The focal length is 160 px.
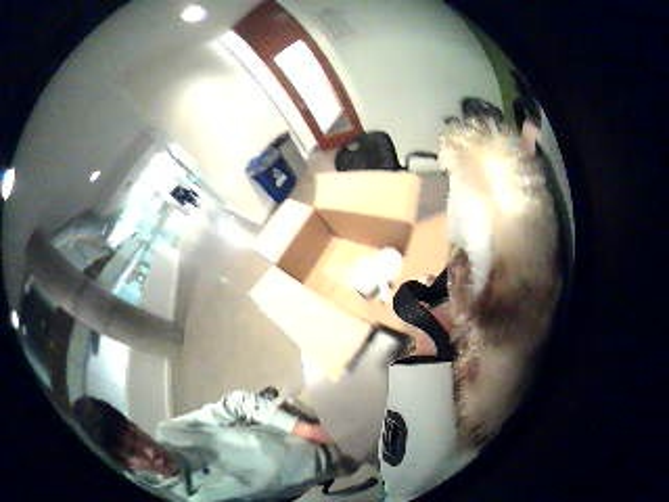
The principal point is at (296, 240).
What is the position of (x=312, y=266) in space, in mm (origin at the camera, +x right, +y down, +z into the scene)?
(56, 94, 568)

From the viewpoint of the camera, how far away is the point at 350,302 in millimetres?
434

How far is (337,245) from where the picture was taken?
1.867 ft

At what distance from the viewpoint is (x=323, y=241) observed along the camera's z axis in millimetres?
571

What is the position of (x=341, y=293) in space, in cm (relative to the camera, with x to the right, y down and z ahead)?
(13.5, 16.2, 46.2)

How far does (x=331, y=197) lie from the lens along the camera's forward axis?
1.464 feet

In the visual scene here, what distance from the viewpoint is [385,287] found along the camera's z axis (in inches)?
13.48

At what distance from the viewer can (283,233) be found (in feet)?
1.644

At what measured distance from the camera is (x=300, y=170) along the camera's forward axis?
266.1 centimetres

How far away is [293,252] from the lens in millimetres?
495

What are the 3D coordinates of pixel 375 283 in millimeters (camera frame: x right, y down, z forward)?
(187, 104, 357)

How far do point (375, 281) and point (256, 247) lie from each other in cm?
36.5

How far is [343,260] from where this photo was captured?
52.4cm
